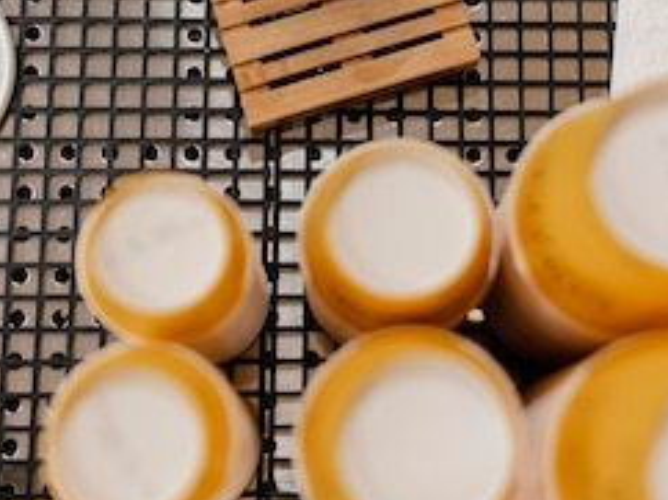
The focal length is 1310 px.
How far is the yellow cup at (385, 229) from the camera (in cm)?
67.4
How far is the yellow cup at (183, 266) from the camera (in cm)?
67.1
